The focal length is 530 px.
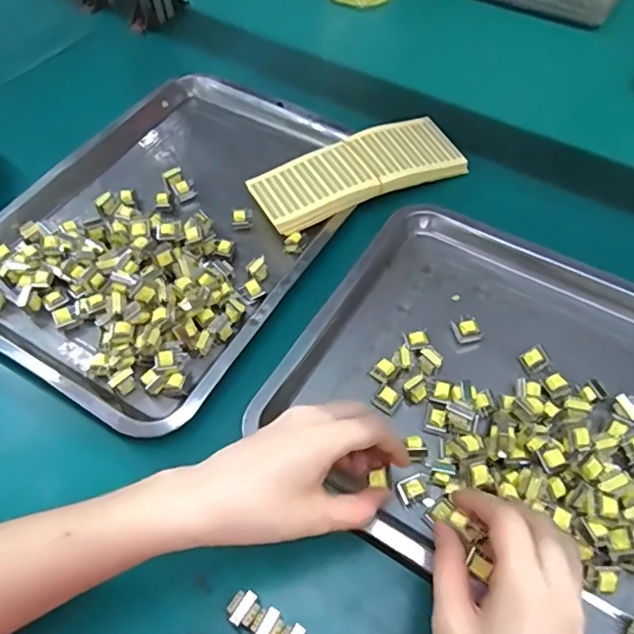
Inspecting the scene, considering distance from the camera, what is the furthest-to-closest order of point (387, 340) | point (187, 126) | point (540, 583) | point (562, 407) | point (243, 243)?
point (187, 126), point (243, 243), point (387, 340), point (562, 407), point (540, 583)

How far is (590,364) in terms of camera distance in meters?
0.432

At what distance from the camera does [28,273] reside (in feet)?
1.534

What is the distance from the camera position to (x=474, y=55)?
2.727ft

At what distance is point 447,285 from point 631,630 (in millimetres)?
280

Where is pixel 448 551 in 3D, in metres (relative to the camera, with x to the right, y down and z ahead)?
(0.072, 0.128, 0.290)

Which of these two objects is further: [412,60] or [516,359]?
[412,60]

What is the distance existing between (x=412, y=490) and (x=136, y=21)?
0.706m

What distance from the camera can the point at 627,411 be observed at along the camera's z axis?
0.392 metres

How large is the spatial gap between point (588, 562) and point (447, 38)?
77.3cm

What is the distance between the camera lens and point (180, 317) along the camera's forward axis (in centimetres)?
43.0

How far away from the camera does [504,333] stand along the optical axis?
17.82 inches

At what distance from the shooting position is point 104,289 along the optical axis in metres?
0.453

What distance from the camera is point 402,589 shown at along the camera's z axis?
0.355m

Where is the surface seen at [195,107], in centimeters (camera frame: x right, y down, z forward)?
(-14.3, -24.7, 62.5)

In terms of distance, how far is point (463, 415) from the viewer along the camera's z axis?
37.5cm

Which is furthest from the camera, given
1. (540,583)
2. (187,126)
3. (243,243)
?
(187,126)

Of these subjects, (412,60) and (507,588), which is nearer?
(507,588)

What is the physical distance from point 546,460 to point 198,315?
0.934 ft

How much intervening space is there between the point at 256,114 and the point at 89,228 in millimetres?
238

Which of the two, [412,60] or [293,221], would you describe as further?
[412,60]

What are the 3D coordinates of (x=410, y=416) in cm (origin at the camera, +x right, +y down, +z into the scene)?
(7.3, 7.7, 41.1)

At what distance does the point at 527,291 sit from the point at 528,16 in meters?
0.521
